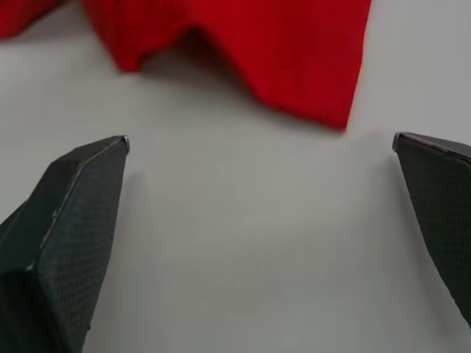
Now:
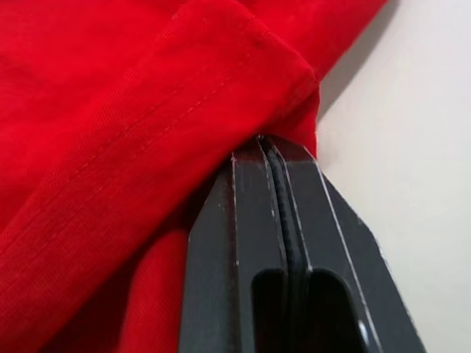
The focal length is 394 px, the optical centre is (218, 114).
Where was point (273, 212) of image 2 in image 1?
on the gripper
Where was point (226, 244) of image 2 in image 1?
on the gripper
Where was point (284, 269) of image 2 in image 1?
on the gripper
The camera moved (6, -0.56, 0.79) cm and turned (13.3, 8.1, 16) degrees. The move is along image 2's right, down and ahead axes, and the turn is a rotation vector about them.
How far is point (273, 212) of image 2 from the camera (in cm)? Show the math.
Match in image 1: it moves with the camera, so can't triangulate
Estimated depth ≈ 6.2 cm
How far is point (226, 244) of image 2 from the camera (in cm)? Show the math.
Match in image 1: it moves with the camera, so can't triangulate
Estimated depth ≈ 5.8 cm
